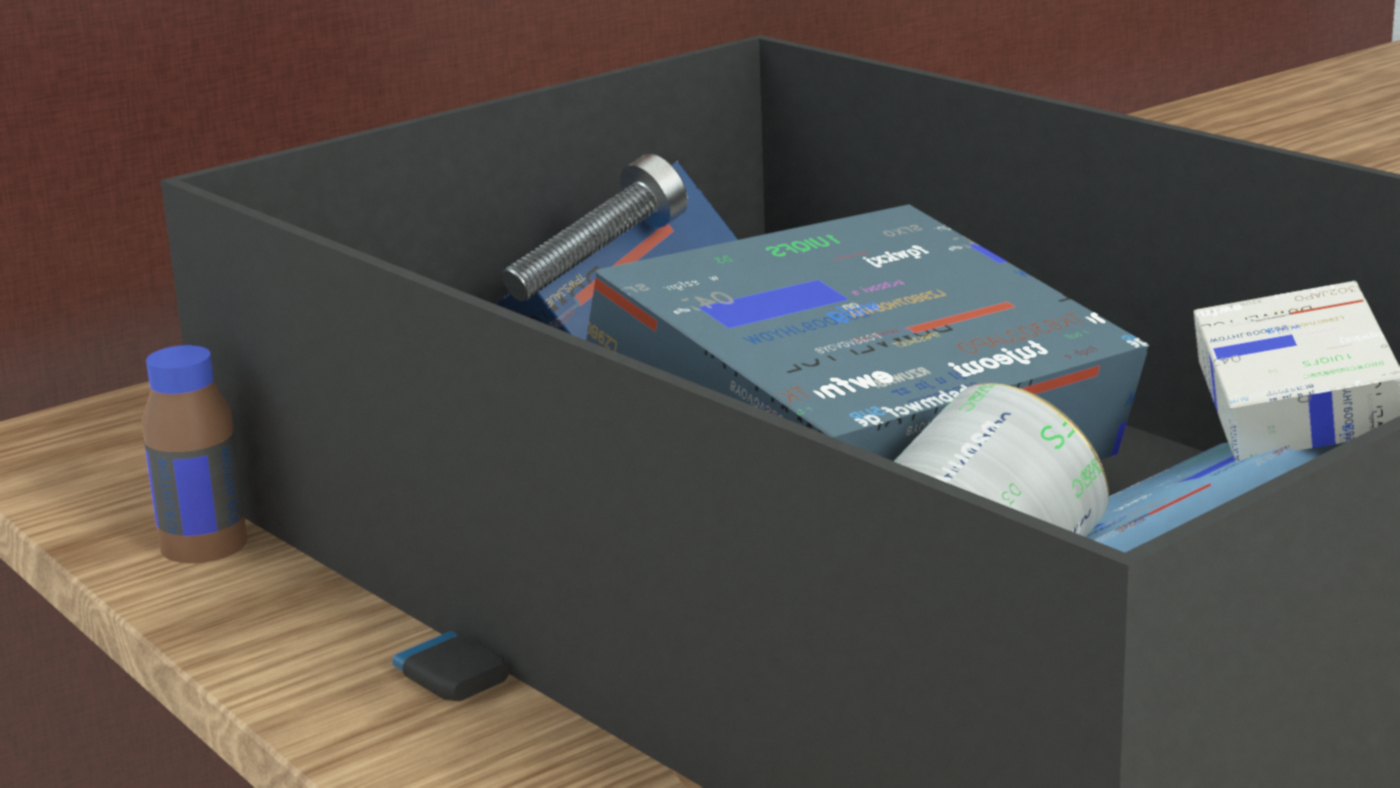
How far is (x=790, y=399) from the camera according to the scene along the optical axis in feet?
2.882

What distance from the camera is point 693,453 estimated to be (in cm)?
81.7

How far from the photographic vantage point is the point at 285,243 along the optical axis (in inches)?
39.78

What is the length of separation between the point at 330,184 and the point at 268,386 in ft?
0.446

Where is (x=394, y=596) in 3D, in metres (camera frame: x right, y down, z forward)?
(-0.141, 0.094, 1.025)

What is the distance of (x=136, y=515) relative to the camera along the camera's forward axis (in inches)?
44.59

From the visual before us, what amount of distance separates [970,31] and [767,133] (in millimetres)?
487

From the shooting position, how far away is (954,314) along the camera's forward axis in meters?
0.971

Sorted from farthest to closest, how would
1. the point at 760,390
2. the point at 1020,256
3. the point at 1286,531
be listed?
the point at 1020,256
the point at 760,390
the point at 1286,531

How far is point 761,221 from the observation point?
136.2 centimetres

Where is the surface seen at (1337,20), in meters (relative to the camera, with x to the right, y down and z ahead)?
(0.592, -0.347, 2.056)

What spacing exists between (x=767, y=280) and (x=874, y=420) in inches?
4.77

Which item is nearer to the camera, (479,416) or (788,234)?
(479,416)

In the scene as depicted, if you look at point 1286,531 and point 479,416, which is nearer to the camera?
point 1286,531

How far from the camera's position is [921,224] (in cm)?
105.3

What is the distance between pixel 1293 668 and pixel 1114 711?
0.093 metres

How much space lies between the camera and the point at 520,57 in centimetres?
151.9
